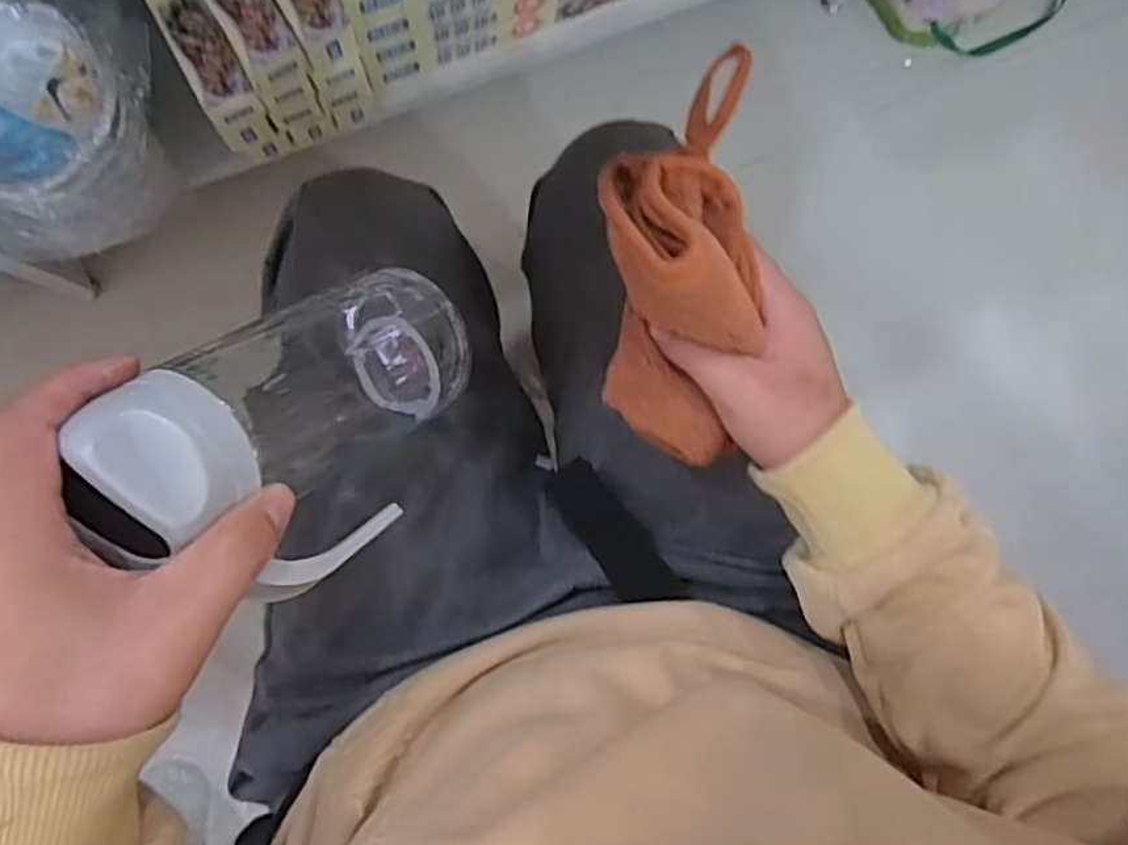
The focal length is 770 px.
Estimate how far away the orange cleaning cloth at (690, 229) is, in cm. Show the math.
Edges: (711, 64), (718, 458)
Real size ~ 17.0 cm
Size in pixels = sqrt((718 - 711)**2 + (458 - 64)**2) = 394 px
Depth = focal length * real size / size in pixels = 770 * 17.0 / 394 = 33.2 cm
